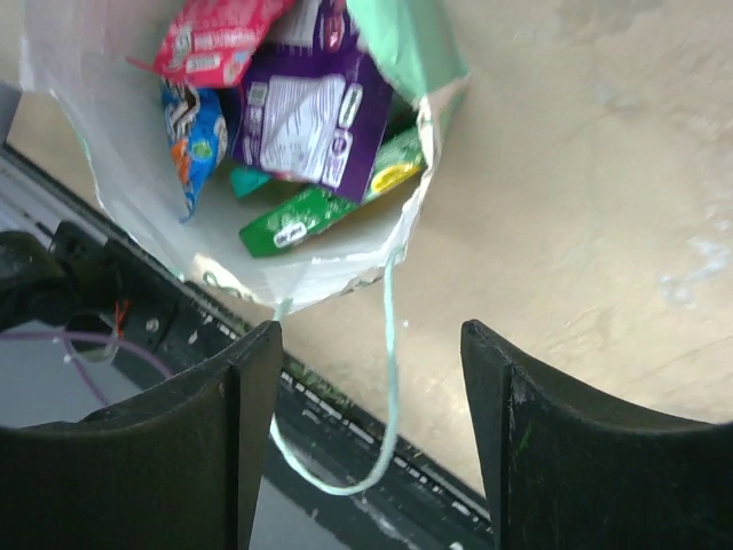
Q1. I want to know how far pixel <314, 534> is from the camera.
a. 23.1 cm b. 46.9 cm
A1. b. 46.9 cm

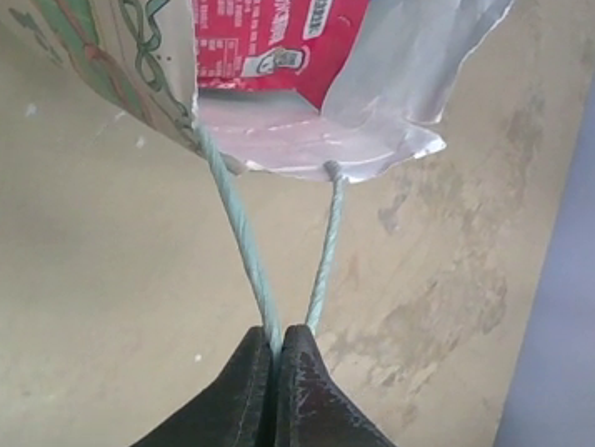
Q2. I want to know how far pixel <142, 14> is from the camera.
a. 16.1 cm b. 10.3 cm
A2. a. 16.1 cm

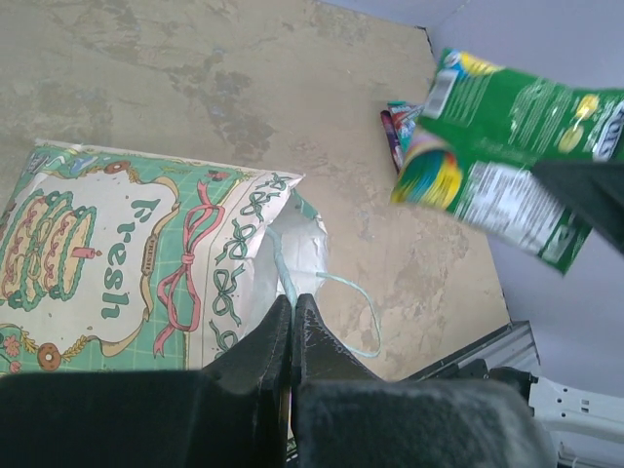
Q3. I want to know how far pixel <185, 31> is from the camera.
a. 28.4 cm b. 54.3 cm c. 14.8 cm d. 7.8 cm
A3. b. 54.3 cm

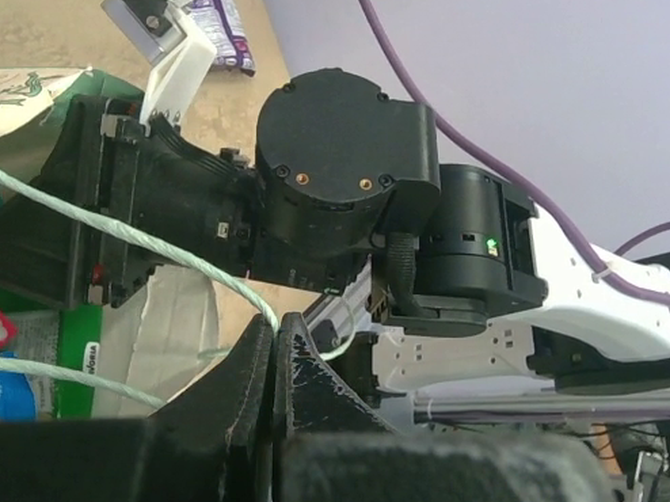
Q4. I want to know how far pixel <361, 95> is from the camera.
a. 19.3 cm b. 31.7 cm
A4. a. 19.3 cm

